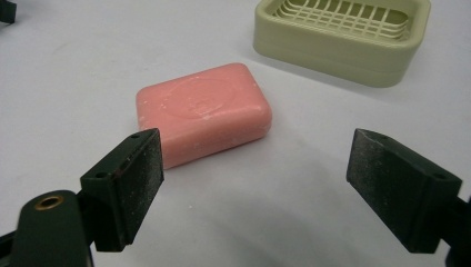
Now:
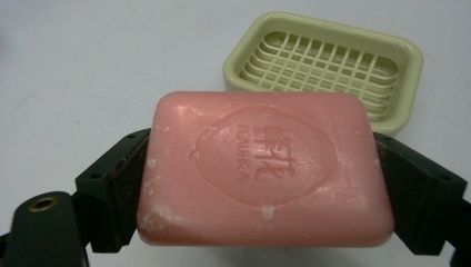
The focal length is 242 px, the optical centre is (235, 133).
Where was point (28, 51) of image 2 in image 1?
[66, 12]
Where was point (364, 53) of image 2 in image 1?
[378, 7]
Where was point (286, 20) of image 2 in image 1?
out of view
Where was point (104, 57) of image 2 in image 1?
[139, 16]
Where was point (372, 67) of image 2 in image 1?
[384, 18]
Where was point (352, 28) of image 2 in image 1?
out of view
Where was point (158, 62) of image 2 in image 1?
[189, 21]
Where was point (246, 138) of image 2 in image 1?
moved
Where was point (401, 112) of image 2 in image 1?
[415, 36]
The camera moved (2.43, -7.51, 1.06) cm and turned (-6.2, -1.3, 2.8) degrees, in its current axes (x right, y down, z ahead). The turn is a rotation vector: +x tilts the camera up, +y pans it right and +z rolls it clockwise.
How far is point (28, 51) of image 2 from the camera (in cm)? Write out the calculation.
Match in image 1: (66, 12)
Lens distortion: small
Corrected for the turn = (66, 12) rotated by (6.2, 1.3, -2.8) degrees = (58, -11)
Disparity in y = -11 - 51 = -62 px
Pixels from centre = -11 - 133 = -144 px
Depth = (focal length × move down - pixels from centre × move ahead) / disparity = (242 × (-7.51) - (-144) × 1.06) / (-62) = (-1817.42 - (-152.64)) / (-62) = -1664.78 / (-62) = 26.9 cm
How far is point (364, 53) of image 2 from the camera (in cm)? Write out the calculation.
Match in image 1: (378, 7)
Lens distortion: small
Corrected for the turn = (378, 7) rotated by (6.2, 1.3, -2.8) degrees = (388, -38)
Disparity in y = -38 - 53 = -91 px
Pixels from centre = -38 - 133 = -171 px
Depth = (focal length × move down - pixels from centre × move ahead) / disparity = (242 × (-7.51) - (-171) × 1.06) / (-91) = (-1817.42 - (-181.26)) / (-91) = -1636.16 / (-91) = 18.0 cm
